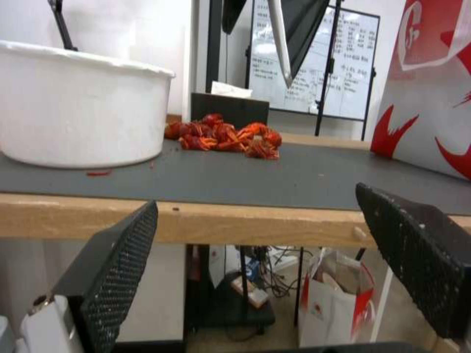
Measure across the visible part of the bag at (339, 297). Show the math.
Physical span ≈ 28.9 cm
Opposite edges: (300, 297), (371, 297)
Span in the image = 371 − 300 = 71 px
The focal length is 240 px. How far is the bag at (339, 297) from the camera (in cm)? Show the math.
Distance = focal length × physical span ÷ span in the image = 240 × 28.9 ÷ 71 = 97.7 cm
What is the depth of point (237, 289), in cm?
128.0
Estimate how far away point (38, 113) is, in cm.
22.9
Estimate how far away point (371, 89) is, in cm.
288.3
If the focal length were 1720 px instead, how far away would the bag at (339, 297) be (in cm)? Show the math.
Distance = focal length × physical span ÷ span in the image = 1720 × 28.9 ÷ 71 = 700.1 cm
